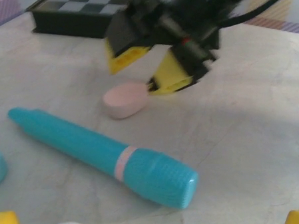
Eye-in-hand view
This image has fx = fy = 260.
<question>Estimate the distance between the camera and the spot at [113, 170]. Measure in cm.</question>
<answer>approximately 24 centimeters</answer>
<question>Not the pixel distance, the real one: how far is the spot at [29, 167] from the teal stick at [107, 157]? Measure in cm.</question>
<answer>approximately 9 centimeters</answer>
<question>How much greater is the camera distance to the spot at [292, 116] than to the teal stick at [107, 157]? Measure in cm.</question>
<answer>approximately 9 centimeters</answer>
